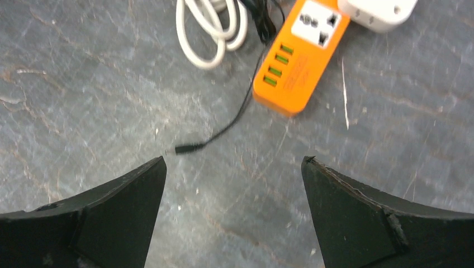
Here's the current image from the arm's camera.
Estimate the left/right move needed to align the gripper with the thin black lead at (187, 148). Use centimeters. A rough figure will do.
Estimate: 5 cm to the left.
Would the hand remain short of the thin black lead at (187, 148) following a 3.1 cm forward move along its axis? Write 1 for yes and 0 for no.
1
